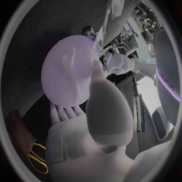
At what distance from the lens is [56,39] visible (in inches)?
3.19

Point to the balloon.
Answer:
(68,76)

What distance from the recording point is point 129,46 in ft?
2.734

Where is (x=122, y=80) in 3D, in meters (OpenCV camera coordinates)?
(1.819, -0.461, 2.433)

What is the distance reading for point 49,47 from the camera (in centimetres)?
8.0

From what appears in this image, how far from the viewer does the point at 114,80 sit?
8.924 ft

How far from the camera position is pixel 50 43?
74 mm

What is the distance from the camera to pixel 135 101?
46.5cm

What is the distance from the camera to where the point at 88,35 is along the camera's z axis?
12.8 cm

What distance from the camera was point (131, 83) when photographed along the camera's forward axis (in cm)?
181.6
